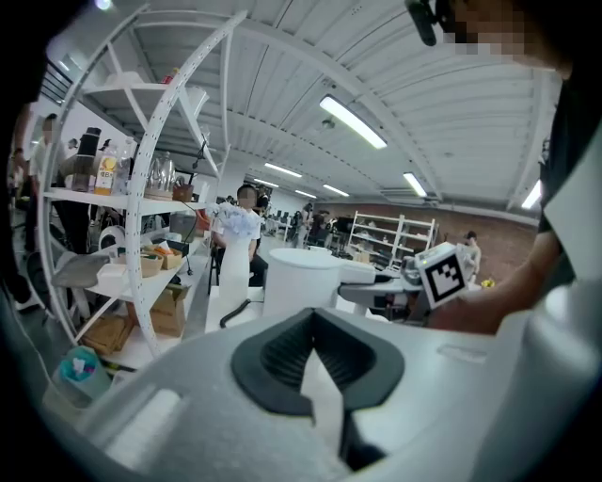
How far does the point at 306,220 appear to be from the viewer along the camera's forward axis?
363.3cm

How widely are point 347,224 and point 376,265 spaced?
1768 mm

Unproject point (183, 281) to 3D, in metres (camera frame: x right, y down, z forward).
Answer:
(-1.369, 0.482, 1.241)

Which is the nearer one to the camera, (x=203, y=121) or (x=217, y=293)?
(x=217, y=293)

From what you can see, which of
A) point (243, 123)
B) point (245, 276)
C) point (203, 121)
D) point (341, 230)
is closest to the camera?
point (245, 276)

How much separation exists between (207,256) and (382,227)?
15.957 ft

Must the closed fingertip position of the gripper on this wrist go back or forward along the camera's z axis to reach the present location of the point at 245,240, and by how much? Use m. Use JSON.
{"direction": "forward", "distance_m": 0.271}

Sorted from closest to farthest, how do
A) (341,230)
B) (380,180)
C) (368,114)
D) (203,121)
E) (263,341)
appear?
(263,341) → (203,121) → (368,114) → (380,180) → (341,230)

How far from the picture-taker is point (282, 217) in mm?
4897

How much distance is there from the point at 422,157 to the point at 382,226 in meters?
2.717

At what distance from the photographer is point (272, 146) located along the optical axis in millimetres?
3372

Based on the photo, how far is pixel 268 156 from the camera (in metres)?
4.079

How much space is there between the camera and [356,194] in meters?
4.937

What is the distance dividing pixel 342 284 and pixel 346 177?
4.768 meters

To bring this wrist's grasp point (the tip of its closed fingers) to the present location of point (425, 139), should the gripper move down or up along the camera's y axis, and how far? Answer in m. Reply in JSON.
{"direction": "up", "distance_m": 1.639}

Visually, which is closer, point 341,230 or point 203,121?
point 203,121

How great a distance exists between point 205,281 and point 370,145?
3808mm

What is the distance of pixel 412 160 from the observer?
2.338m

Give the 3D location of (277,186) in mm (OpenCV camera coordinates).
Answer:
(-1073, -1862, 4889)

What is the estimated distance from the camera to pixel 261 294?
1.653 feet

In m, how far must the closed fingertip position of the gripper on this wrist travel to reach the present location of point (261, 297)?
0.441

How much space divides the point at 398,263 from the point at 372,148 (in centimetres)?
322.7

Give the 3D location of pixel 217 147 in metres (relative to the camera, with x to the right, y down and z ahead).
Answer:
(-1.269, -1.287, 1.603)

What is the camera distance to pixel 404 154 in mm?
2248

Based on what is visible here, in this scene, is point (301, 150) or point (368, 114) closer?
point (368, 114)

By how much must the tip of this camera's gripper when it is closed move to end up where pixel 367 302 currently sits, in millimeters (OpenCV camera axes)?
(86, 48, 94)

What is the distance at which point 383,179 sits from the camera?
146.81 inches
